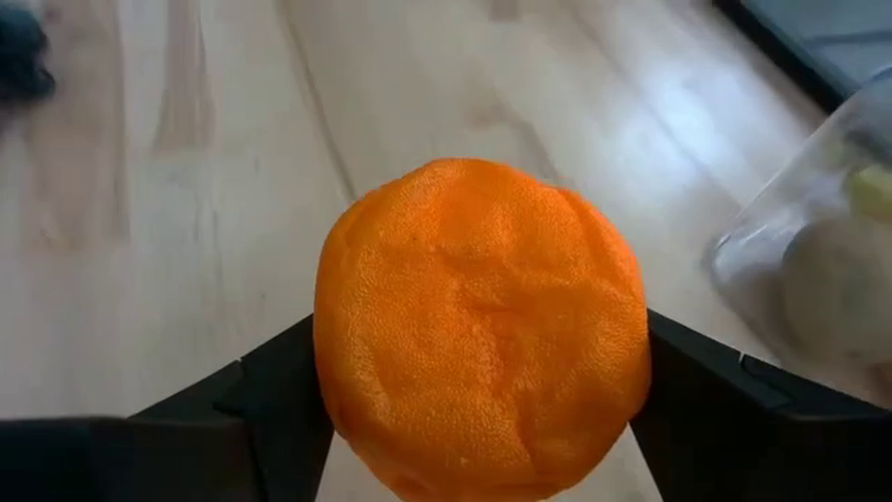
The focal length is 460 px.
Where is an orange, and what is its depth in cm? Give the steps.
Pixel: (481, 318)
Endpoints: (314, 329), (646, 329)
Size in the image = 646 - 314 = 332 px
Physical size ≈ 6.1 cm
Distance from the camera = focal length * physical size / size in the image = 460 * 6.1 / 332 = 8.5 cm
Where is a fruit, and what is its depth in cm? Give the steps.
Pixel: (838, 257)
Endpoints: (836, 218), (836, 357)
Size in the image = 357 - 218 = 139 px
Physical size ≈ 6.5 cm
Distance from the camera = focal length * physical size / size in the image = 460 * 6.5 / 139 = 21.5 cm
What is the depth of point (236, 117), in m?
0.247
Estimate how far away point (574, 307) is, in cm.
8.2
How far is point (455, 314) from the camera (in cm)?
8.1
